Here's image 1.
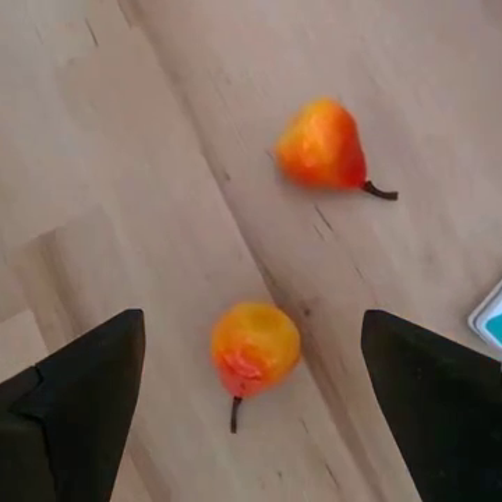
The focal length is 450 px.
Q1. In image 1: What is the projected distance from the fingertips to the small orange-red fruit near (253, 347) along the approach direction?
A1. 0.033 metres

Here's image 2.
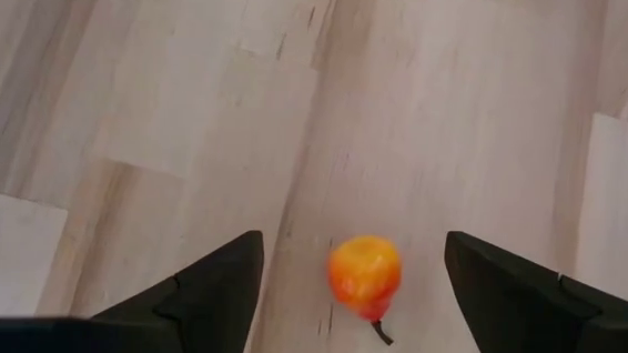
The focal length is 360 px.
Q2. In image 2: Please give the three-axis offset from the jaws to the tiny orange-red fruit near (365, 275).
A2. 0.005 metres right, 0.023 metres down and 0.020 metres forward

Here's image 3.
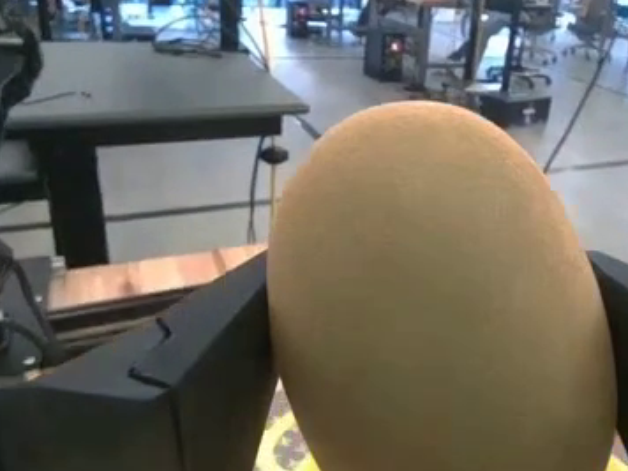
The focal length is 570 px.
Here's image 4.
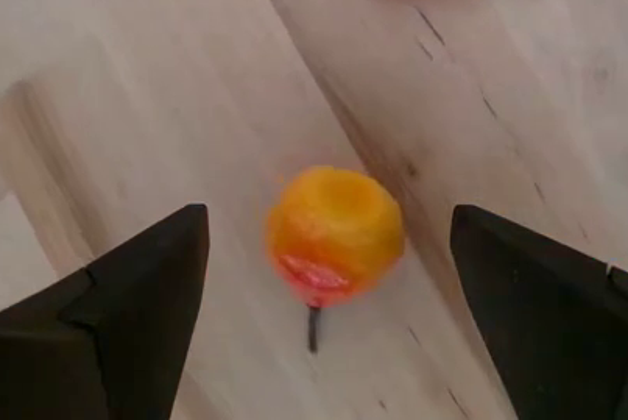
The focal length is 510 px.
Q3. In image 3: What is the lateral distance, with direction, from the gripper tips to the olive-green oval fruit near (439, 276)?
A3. 0.003 metres left

